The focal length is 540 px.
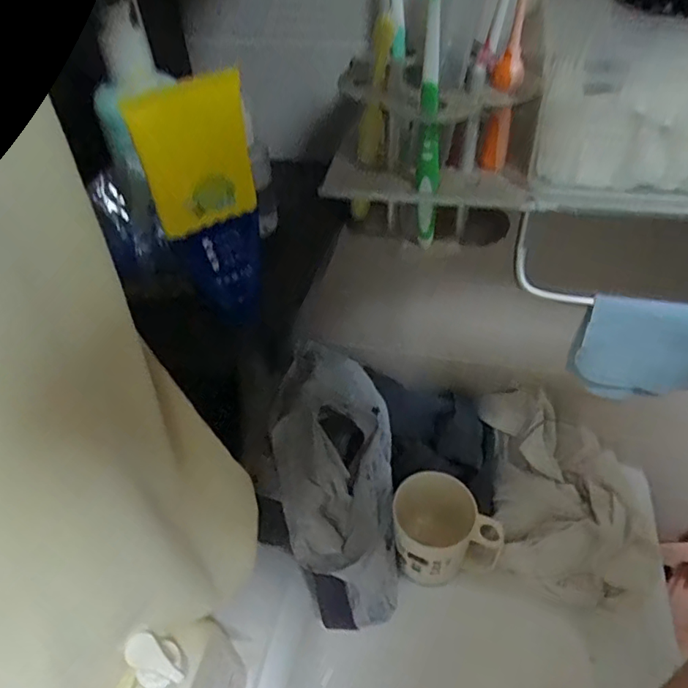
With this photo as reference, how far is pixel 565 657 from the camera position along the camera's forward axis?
0.54 meters

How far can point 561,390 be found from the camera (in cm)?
56.4

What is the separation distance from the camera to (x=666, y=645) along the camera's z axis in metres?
0.50

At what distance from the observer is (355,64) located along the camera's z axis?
389 mm

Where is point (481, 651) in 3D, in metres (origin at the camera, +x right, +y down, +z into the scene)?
(0.145, 0.323, 0.565)

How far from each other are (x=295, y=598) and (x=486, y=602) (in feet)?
0.67

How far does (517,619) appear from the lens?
0.56 m

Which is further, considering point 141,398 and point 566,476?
point 566,476

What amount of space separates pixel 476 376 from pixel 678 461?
9.86 inches

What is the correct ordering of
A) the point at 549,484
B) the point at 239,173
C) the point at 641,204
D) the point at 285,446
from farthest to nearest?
the point at 549,484 > the point at 285,446 > the point at 641,204 > the point at 239,173

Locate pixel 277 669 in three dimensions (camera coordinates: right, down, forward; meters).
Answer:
(-0.072, 0.355, 0.586)

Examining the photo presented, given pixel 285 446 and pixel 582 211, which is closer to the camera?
pixel 582 211

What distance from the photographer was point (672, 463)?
0.60 meters

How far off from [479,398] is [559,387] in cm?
8.4

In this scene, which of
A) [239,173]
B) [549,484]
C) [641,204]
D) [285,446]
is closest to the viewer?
[239,173]

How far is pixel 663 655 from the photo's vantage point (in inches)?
19.68

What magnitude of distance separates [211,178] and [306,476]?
1.063 feet

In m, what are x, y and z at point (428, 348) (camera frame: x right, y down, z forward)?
(0.089, 0.004, 0.568)

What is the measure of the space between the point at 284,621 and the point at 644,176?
549mm

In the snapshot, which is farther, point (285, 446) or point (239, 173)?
point (285, 446)

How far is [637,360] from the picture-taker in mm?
350

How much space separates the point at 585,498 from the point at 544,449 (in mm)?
63

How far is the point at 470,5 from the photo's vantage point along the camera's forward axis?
32.4 centimetres
